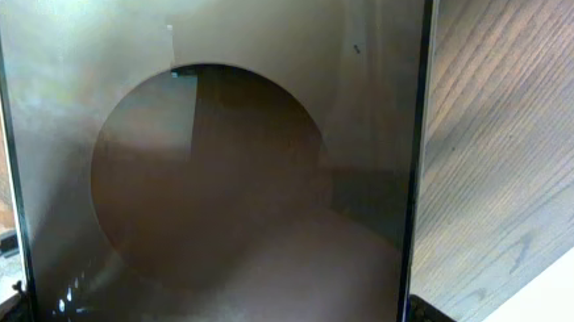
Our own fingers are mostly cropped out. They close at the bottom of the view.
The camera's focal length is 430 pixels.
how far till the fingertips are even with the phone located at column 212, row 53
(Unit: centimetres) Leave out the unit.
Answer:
0.7
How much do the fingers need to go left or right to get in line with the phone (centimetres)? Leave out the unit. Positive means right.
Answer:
-0.2
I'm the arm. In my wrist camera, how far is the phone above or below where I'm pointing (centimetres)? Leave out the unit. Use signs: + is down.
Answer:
-5.7
